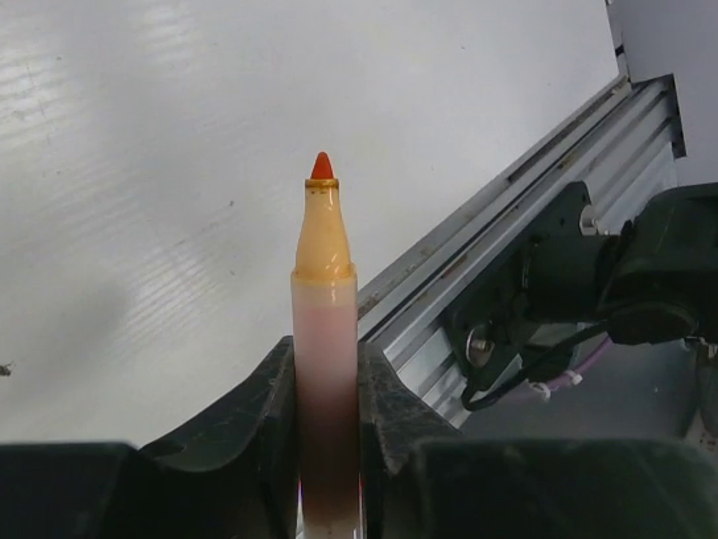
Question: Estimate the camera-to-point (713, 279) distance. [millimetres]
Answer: 268mm

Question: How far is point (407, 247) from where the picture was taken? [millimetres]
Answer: 316mm

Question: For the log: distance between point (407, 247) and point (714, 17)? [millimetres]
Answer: 404mm

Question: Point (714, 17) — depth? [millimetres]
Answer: 484mm

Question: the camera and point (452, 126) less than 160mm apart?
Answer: no

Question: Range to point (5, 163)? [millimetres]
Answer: 182mm

